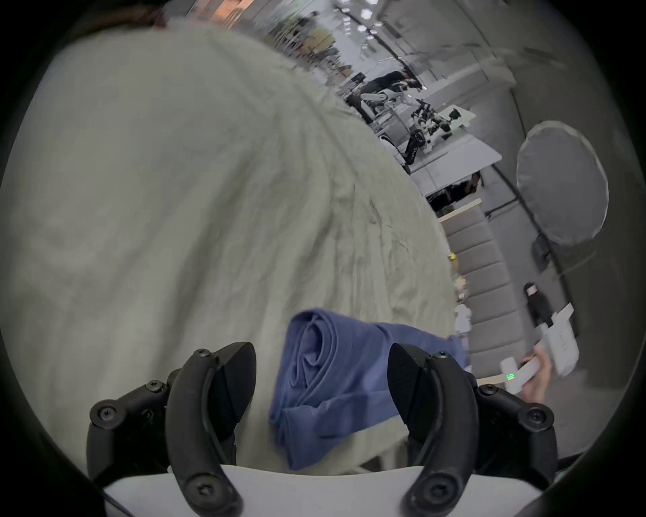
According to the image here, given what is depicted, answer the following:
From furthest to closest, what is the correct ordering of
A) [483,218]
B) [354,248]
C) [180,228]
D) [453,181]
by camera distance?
1. [453,181]
2. [483,218]
3. [354,248]
4. [180,228]

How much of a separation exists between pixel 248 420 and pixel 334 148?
42.8cm

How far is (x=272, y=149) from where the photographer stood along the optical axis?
8.23 inches

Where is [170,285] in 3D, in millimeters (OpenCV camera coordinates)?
(-96, 17, 95)

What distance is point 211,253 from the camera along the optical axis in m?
0.122

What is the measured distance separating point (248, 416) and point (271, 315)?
0.079 m

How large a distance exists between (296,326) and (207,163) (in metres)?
0.164

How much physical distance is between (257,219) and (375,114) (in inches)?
169.18

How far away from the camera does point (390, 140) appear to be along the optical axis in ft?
8.221

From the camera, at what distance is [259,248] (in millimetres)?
153

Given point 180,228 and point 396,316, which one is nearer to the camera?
point 180,228

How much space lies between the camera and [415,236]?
1.738ft

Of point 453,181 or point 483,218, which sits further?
point 453,181

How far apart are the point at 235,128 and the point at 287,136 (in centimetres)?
8.8

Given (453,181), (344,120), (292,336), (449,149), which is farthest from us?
(449,149)

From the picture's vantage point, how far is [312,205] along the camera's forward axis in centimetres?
22.2

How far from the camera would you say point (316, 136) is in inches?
12.34

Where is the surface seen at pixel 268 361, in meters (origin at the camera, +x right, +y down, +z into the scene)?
(-0.041, 0.076, 0.126)

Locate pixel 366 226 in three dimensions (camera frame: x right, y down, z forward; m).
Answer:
(0.071, -0.053, 0.304)

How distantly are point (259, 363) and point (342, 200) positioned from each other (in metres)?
0.238

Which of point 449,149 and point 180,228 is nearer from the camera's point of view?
point 180,228

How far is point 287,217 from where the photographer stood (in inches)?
7.34

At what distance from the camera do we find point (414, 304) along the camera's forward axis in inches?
14.04
